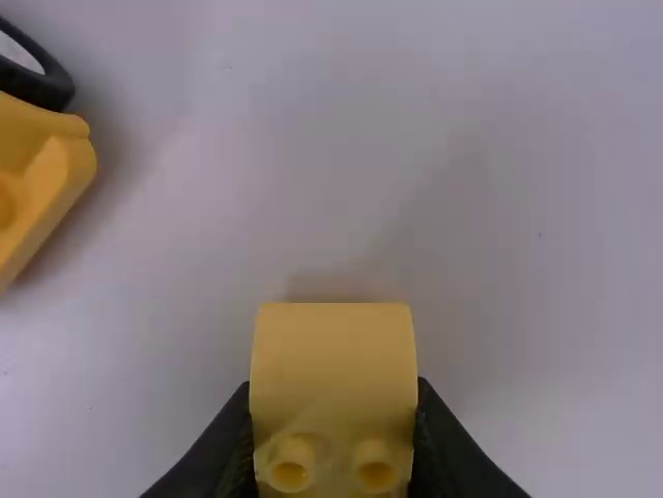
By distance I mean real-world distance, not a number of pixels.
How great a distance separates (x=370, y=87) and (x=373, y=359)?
5.4cm

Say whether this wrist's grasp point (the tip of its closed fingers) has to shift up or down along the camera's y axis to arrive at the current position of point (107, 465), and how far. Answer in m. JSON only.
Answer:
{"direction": "down", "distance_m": 0.020}

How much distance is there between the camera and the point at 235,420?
0.07 metres

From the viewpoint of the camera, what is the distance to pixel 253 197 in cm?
8.7

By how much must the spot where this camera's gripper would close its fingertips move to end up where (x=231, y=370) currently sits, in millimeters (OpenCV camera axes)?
(-25, -7, 3)

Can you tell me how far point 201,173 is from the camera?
8.5 centimetres

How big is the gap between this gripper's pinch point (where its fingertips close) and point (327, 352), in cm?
2.4

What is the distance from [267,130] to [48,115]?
0.04 metres

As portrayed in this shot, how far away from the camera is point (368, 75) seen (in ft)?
0.27

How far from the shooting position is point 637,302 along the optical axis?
0.10 metres

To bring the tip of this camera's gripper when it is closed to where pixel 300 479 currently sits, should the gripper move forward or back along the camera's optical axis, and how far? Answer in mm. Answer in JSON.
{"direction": "back", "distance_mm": 19}

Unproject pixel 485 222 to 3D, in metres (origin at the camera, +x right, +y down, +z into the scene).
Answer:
(0.034, -0.007, 0.091)

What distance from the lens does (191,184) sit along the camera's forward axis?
0.280 ft

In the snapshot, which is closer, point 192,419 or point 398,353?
point 398,353

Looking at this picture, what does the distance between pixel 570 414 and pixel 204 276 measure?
10.1 centimetres

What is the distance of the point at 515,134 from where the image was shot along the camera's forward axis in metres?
0.09

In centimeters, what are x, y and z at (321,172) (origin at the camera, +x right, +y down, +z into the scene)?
(-0.2, -1.7, 8.6)

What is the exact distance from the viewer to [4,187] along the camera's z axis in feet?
0.21

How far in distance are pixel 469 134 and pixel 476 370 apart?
0.06m

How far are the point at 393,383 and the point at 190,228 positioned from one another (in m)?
0.05

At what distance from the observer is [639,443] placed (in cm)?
11.1

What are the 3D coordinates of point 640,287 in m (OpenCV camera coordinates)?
(0.075, 0.008, 0.098)

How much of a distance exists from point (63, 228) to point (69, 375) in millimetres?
36

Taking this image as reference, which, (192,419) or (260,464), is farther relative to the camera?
(192,419)
